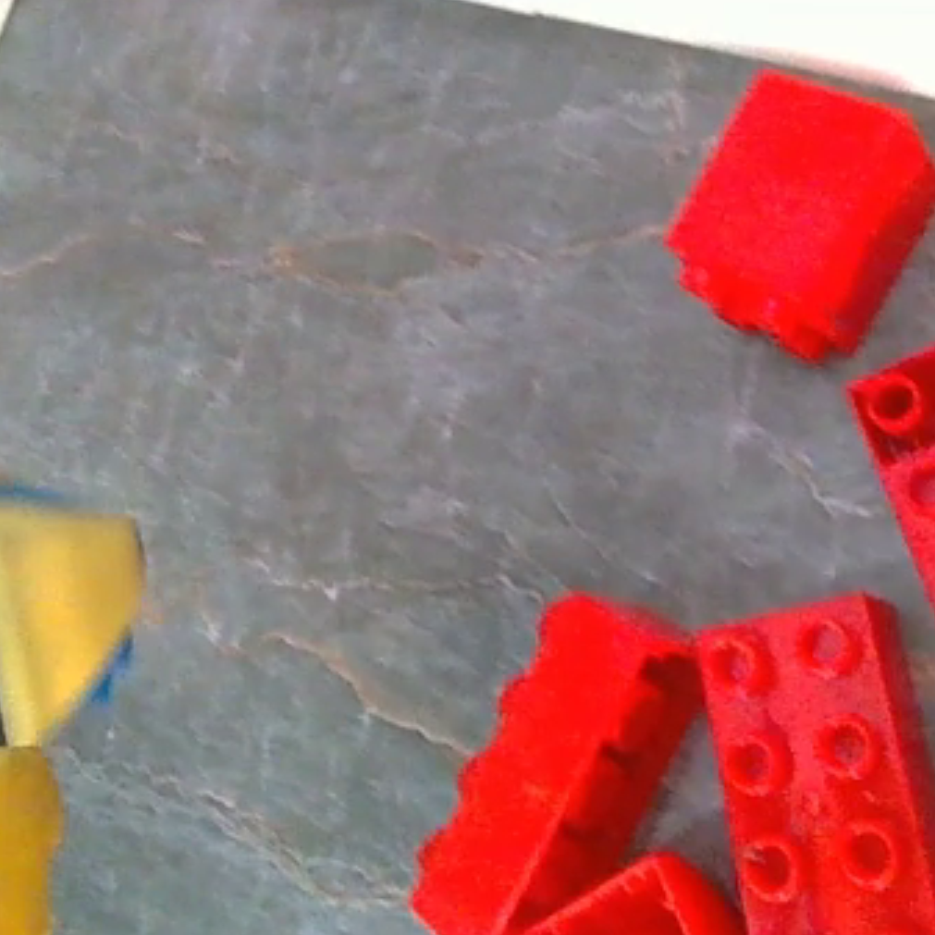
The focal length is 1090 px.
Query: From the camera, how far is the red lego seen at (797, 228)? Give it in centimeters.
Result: Around 18.9 cm.
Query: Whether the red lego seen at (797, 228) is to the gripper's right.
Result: Yep
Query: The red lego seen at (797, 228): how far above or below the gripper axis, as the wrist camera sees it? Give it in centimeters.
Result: Around 1.5 cm up, I think.
